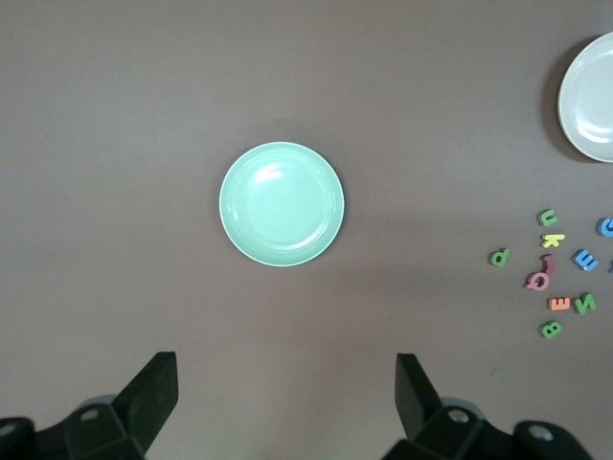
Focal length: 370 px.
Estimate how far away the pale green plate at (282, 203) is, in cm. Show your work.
Real size ≈ 20.2 cm
Edge pixels: (218, 204), (344, 204)
Apparent size = 344 - 218 = 126 px
Distance from the camera = focal length * real size / apparent size = 370 * 20.2 / 126 = 59.3 cm
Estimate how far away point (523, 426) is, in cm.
10.1
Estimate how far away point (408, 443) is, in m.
0.09
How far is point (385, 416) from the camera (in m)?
0.69
